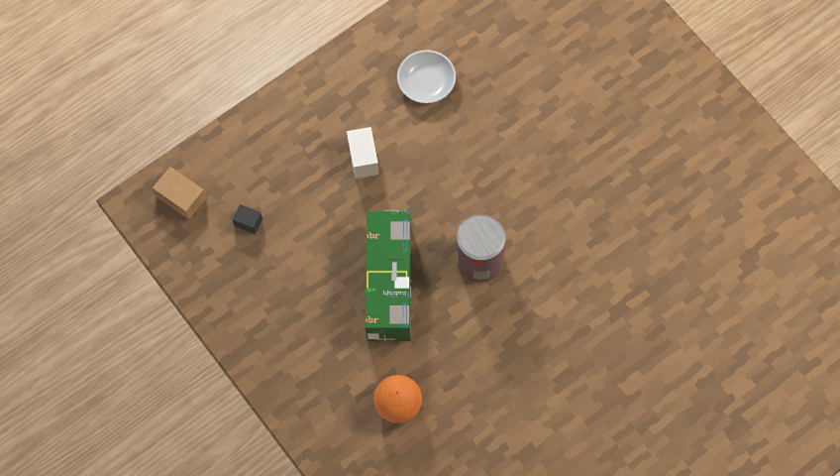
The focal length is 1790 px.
From the image, estimate how long the box seen at <388, 276> really is.

0.20 metres

The block seen at <247, 219> is how far from the box seen at <388, 276>?

0.25 metres

The can seen at <480, 248> — how wide is it in reality?

0.07 metres

